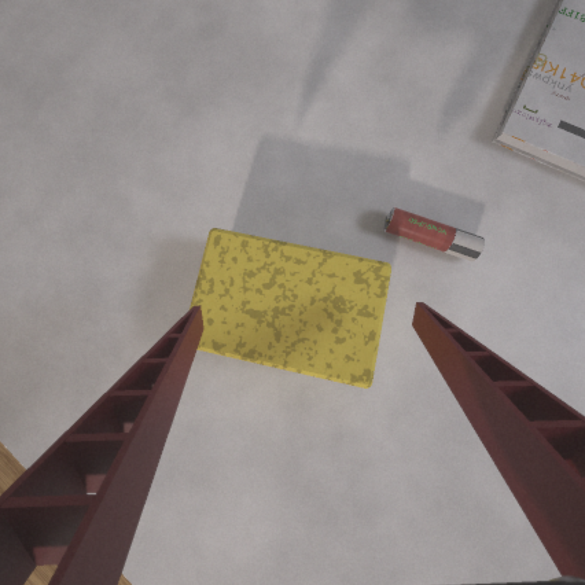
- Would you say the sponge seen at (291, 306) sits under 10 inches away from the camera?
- Yes.
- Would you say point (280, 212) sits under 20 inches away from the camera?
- Yes.
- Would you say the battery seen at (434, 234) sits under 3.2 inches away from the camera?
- No.
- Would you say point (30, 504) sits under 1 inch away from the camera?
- No.
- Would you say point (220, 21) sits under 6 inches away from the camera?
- No.
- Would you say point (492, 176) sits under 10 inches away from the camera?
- Yes.
